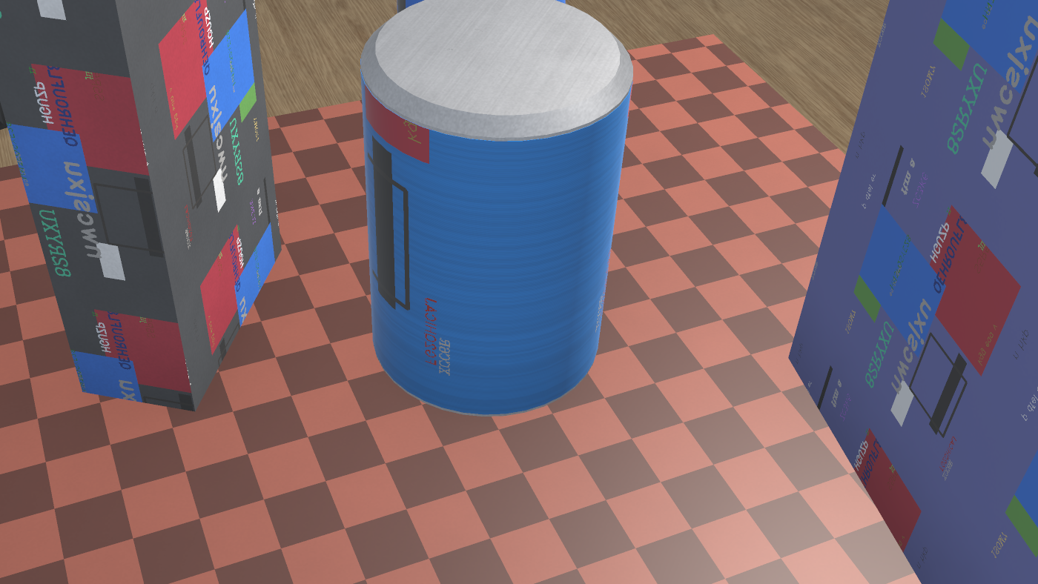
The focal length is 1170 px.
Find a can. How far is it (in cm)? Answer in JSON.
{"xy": [491, 197], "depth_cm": 30.3}
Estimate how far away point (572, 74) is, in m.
0.308
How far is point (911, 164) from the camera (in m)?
0.303
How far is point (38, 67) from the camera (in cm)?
28.4
